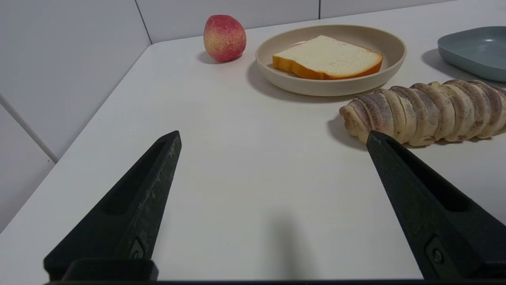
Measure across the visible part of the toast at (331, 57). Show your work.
Actual span ≈ 15.4 cm
Edges: (272, 57), (382, 57)
Span in pixels = 382 − 272 = 110 px
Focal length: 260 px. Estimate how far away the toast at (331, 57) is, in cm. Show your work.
Depth = focal length × actual span / span in pixels = 260 × 15.4 / 110 = 36.4 cm
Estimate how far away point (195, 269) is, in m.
0.185
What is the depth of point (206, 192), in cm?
23.8
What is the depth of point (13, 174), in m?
0.258
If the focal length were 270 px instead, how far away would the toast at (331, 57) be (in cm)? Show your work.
Depth = focal length × actual span / span in pixels = 270 × 15.4 / 110 = 37.8 cm
